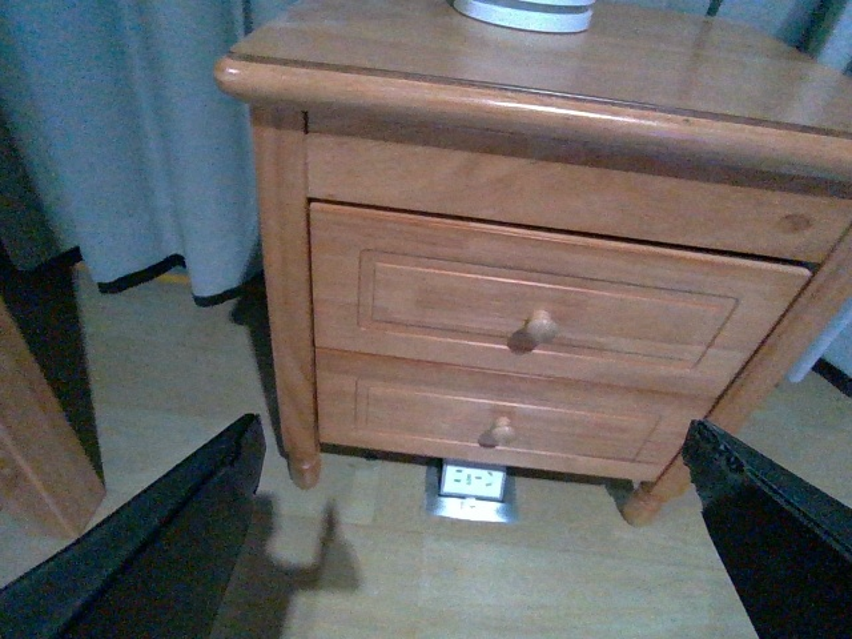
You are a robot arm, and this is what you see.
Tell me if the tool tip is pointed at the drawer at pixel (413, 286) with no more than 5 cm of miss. No.
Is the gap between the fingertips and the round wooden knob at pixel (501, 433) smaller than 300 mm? No.
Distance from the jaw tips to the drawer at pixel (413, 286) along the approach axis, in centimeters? 29.2
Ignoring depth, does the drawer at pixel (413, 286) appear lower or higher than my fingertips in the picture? Higher.
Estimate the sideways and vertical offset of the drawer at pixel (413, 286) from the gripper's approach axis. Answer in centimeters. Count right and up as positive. (-1.8, -10.8)
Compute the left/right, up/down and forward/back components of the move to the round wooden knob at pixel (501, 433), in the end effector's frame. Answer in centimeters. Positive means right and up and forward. (6.3, -26.9, 30.8)
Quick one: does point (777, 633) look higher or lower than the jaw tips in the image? Lower.
